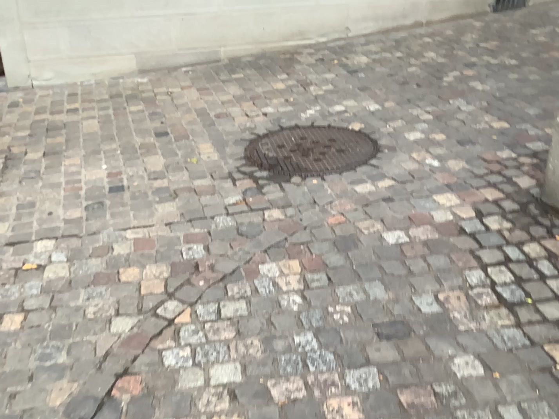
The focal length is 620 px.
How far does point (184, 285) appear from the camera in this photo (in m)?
2.33

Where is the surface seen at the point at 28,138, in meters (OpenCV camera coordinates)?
(-1.52, -0.43, 3.78)

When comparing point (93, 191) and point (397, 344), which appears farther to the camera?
point (93, 191)

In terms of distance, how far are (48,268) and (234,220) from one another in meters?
0.80

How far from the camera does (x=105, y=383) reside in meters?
1.88

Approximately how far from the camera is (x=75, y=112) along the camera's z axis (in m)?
4.24

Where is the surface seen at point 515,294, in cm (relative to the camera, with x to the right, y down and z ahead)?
(85, 31, 226)

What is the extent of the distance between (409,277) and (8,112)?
3203 mm

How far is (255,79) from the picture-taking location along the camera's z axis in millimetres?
4726

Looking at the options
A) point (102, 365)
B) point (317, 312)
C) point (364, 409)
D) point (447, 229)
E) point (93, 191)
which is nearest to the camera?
point (364, 409)

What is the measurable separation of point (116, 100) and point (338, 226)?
94.7 inches

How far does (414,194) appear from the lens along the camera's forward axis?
115 inches

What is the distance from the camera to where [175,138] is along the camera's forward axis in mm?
3676

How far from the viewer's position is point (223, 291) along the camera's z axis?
230 centimetres

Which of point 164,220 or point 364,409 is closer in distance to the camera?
point 364,409

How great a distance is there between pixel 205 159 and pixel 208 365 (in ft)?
5.32

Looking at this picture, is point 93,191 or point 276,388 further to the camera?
point 93,191

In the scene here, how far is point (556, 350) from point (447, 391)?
0.43 meters

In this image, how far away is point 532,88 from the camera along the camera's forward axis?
13.4ft

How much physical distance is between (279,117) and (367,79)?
97 cm

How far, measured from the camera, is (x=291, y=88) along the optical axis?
4466 mm

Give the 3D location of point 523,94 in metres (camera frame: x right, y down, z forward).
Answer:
(1.55, -0.73, 4.02)

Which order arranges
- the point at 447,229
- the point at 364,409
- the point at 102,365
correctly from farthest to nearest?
the point at 447,229
the point at 102,365
the point at 364,409
